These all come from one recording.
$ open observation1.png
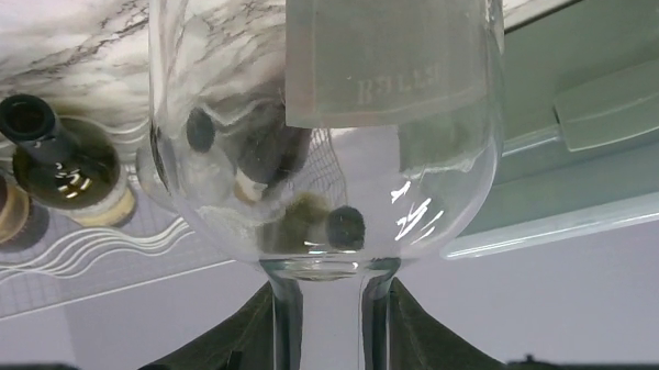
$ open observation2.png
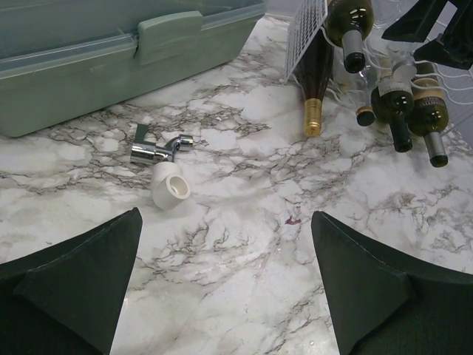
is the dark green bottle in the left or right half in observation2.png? right
